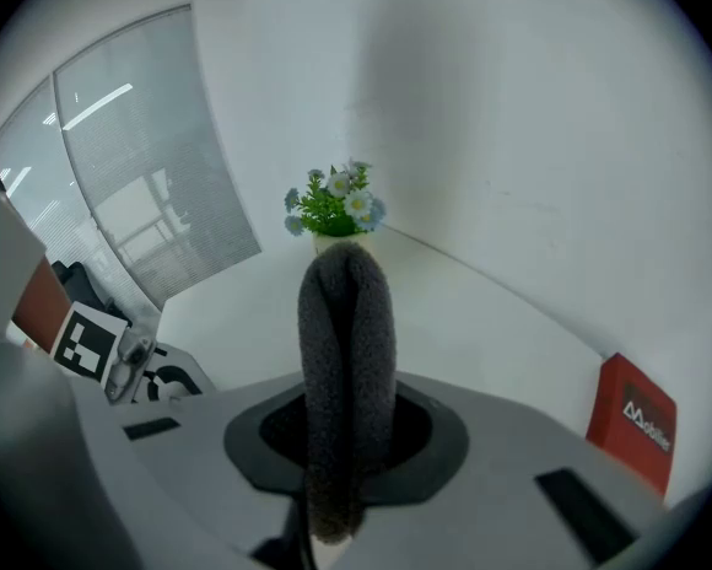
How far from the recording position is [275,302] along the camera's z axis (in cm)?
31.1

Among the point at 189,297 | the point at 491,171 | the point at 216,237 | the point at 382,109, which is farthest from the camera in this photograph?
the point at 216,237

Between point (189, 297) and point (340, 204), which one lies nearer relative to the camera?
point (340, 204)

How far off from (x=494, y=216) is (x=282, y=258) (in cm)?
42.8

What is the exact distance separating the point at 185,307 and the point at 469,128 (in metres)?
0.631

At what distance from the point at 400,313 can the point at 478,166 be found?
0.250 m

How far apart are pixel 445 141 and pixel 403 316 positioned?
11.19 inches

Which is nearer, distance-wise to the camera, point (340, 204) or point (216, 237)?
point (340, 204)

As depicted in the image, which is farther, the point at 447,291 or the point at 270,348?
the point at 447,291

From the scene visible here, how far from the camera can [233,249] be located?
1.369m

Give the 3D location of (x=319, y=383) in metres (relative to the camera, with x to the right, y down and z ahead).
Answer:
(-0.013, 0.036, 0.062)

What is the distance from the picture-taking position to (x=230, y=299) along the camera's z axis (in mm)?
332

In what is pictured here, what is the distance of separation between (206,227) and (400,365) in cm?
163.2

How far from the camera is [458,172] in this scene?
248 mm

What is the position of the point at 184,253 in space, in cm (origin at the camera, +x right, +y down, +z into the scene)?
(-140.6, -24.4, 117.5)

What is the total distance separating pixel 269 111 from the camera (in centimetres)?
66.0

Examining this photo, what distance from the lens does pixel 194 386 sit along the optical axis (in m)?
0.165

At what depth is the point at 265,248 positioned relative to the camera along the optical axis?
1443 millimetres

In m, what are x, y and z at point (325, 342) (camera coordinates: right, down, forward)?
(-0.011, 0.021, 0.066)

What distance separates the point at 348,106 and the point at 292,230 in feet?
1.180

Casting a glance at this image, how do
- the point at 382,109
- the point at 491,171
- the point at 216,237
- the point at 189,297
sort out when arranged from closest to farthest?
1. the point at 491,171
2. the point at 382,109
3. the point at 189,297
4. the point at 216,237

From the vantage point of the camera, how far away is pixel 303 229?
10.88 inches

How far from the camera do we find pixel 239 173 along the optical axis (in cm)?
102.2
